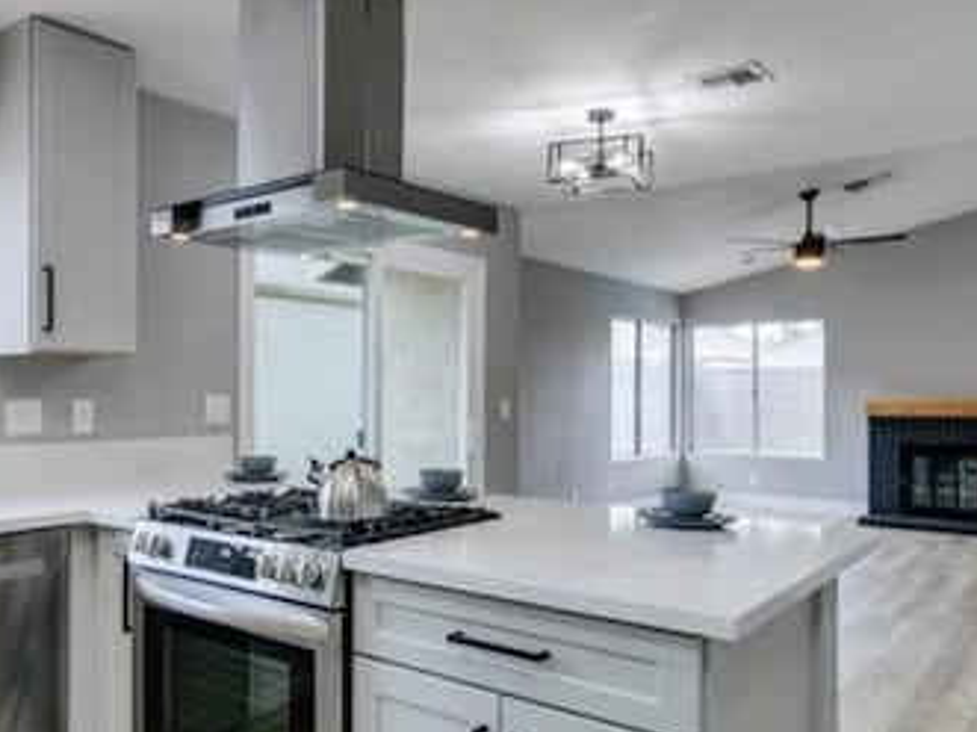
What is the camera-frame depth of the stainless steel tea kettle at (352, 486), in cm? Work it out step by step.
Edges: (315, 497), (389, 497)
Physical size across the line of sight: about 19.1 cm
Apparent size = 389 - 315 = 74 px
Focal length: about 870 px
Depth = focal length * physical size / apparent size = 870 * 19.1 / 74 = 224.6 cm
